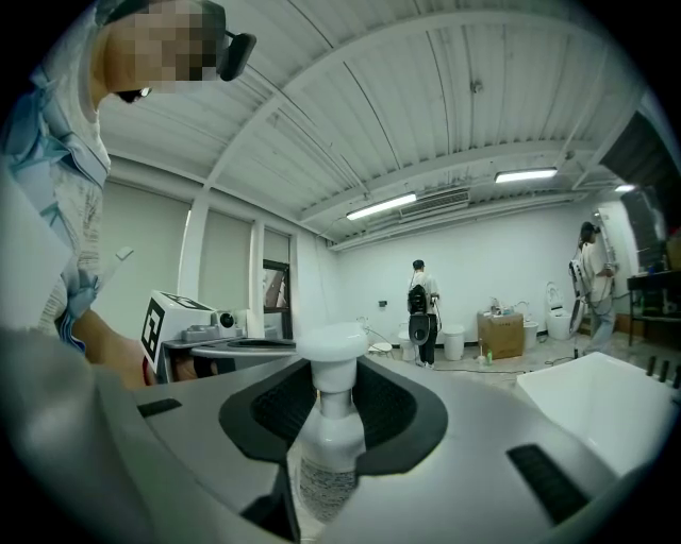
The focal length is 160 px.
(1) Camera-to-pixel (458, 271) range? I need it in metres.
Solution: About 2.70 meters.
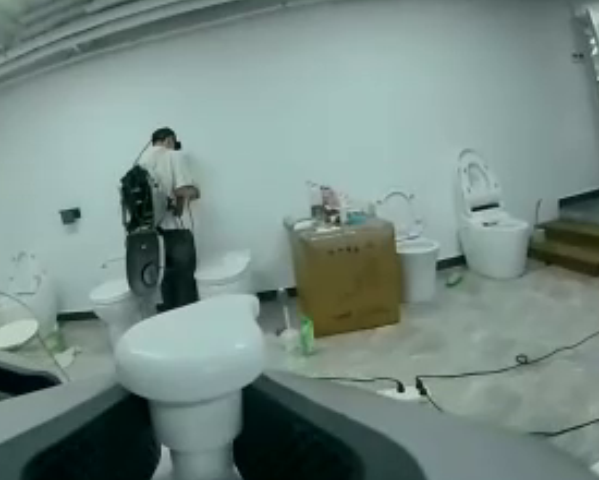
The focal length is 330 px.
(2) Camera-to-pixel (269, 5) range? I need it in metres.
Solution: About 2.35 meters.
